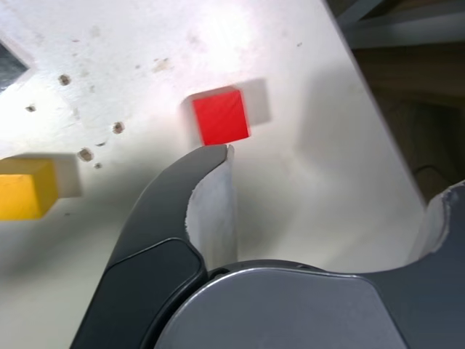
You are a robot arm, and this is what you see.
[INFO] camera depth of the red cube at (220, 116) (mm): 229
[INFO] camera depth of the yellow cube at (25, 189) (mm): 220
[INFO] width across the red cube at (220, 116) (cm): 4.0
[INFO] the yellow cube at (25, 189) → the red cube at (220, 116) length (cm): 16.3
